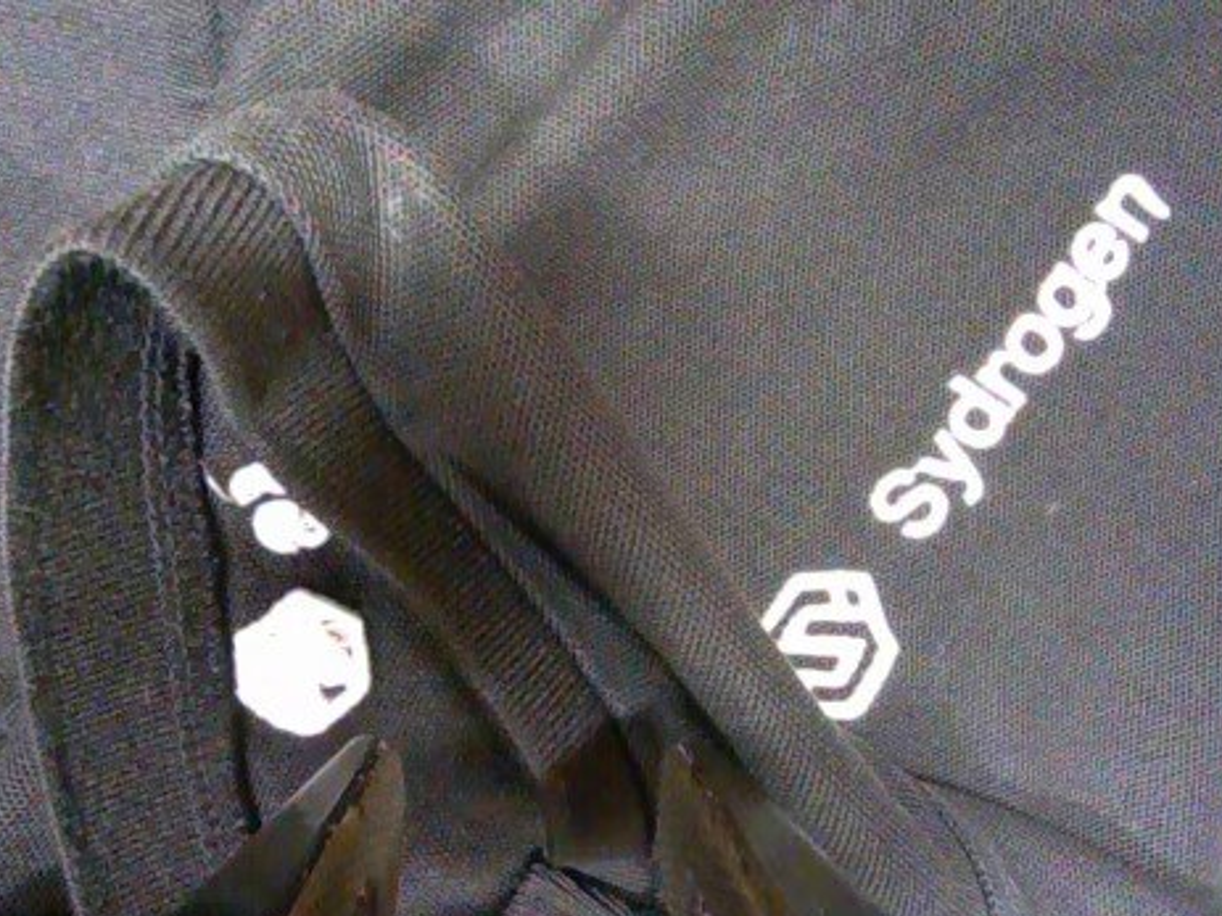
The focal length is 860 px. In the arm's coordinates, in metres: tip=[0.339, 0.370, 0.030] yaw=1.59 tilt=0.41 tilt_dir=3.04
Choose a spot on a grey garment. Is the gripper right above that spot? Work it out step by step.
Grey garment: pixel (779, 186)
Spot straight below the gripper: (520, 735)
Offset right in the picture ≈ 0.040 m
Offset up in the picture ≈ 0.077 m
Picture right, in the arm's axes = (cos(yaw), sin(yaw)) = (cos(1.59), sin(1.59)) = (-0.019, 1.000)
Picture up, in the arm's axes = (-sin(yaw), cos(yaw)) = (-1.000, -0.019)
Move = offset right × picture right + offset up × picture up = 0.040 × (-0.019, 1.000) + 0.077 × (-1.000, -0.019) = (-0.078, 0.039) m
New position = tip + move = (0.339, 0.370) + (-0.078, 0.039) = (0.261, 0.409) m
Distance to move = √((-0.078)² + 0.039²) = 0.087 m
Lined up (within 0.02 m)? 0.087 ≥ 0.02, so no
